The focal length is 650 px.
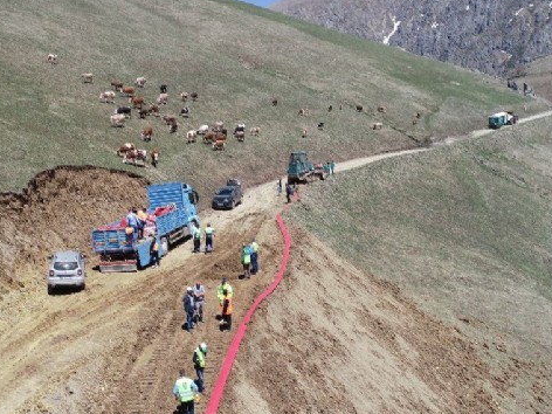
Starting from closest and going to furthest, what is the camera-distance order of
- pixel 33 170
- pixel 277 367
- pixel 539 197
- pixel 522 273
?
pixel 277 367, pixel 33 170, pixel 522 273, pixel 539 197

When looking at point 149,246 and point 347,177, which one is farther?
point 347,177

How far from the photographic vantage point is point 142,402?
20514 millimetres

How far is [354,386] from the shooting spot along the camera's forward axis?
26.8 m

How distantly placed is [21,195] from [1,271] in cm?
636

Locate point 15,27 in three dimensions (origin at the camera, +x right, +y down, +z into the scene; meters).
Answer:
(-28.76, -19.85, 71.00)

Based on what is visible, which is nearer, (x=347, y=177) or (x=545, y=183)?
(x=347, y=177)

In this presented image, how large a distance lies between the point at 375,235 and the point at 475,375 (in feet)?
53.9

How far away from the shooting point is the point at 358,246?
4471cm

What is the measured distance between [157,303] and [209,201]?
2255 cm

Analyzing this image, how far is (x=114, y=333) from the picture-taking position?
24.5 meters

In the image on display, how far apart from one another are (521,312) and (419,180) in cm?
2268

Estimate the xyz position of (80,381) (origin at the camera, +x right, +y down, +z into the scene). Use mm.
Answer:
(-6436, 5745, 21189)

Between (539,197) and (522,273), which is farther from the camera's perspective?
(539,197)

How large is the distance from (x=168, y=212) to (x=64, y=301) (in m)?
9.35

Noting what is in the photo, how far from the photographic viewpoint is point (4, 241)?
103 feet

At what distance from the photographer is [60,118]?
50.7 m

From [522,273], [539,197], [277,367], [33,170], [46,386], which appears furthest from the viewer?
[539,197]

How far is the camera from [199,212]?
47.0m

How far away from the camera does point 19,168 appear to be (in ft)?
123

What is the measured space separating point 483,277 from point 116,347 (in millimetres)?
31188

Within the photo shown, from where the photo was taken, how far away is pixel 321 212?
155ft

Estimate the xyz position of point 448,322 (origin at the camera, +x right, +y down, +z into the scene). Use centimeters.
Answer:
(997, 667, 3820)
